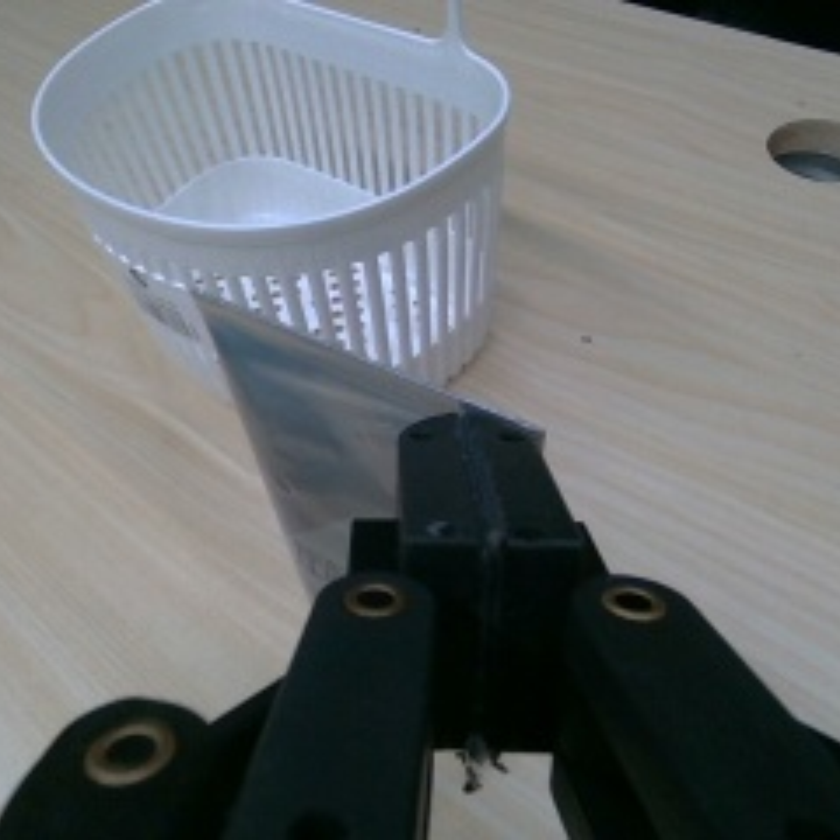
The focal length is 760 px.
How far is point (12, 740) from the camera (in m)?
0.228
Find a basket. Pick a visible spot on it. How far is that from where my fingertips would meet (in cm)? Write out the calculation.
Where the fingertips would meet: pixel (443, 464), depth ≈ 11.2 cm
Basket: pixel (267, 131), depth ≈ 32.7 cm
Forward = object depth - fingertip depth = 32.7 - 11.2 = 21.5 cm
Right of the fingertips ≈ -5.9 cm
Down from the fingertips ≈ -13.1 cm
Total distance = sqrt(forward^2 + right^2 + down^2) = sqrt(21.5^2 + (-5.9)^2 + (-13.1)^2) = 25.9 cm
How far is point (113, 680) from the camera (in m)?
0.236
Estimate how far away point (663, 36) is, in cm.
42.8
